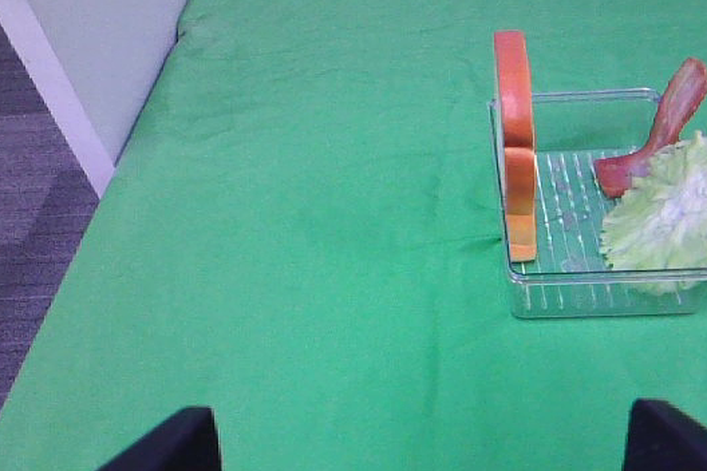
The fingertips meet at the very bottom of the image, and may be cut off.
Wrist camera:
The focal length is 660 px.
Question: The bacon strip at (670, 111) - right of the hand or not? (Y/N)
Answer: Y.

